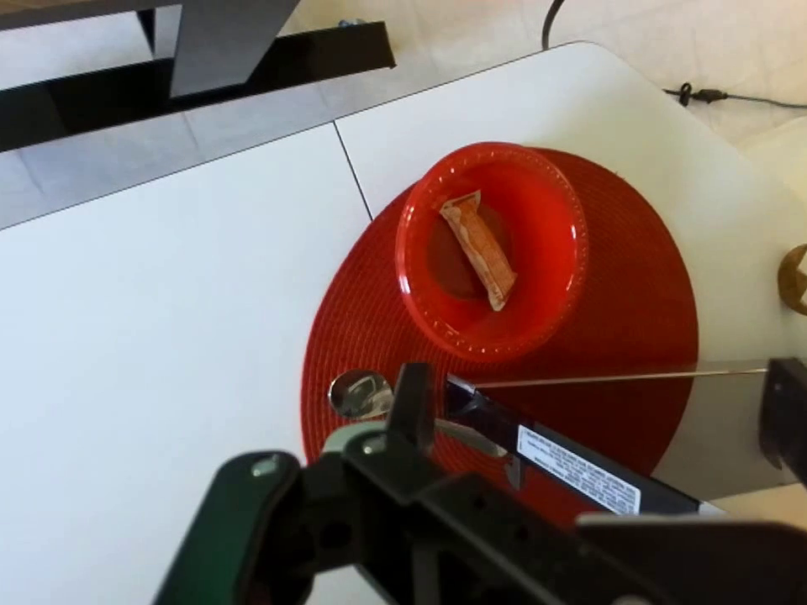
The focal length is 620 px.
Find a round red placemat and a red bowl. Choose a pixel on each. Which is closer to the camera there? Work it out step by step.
Round red placemat: at (628, 333), depth ≈ 54.2 cm
Red bowl: at (535, 217), depth ≈ 45.4 cm
Compare the depths: 45.4 < 54.2
Closer: red bowl
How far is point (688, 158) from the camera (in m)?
0.549
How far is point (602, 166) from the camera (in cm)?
50.0
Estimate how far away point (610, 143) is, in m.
0.506
